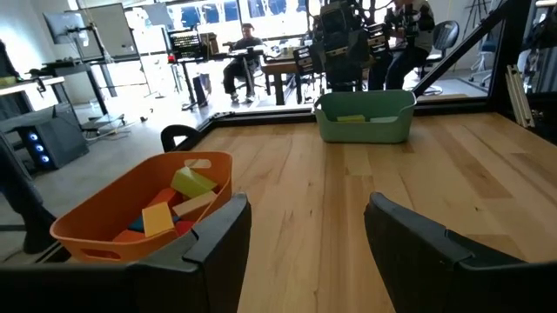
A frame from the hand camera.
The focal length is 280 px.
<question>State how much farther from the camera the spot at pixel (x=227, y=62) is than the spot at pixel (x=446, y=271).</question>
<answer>10.4 ft.</answer>
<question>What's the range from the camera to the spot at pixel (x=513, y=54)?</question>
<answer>2.0 ft.</answer>
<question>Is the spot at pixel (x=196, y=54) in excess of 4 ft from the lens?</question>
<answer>Yes.</answer>
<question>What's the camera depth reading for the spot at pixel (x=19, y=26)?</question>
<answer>10.0 ft.</answer>
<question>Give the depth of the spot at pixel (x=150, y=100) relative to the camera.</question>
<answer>11.3 ft.</answer>
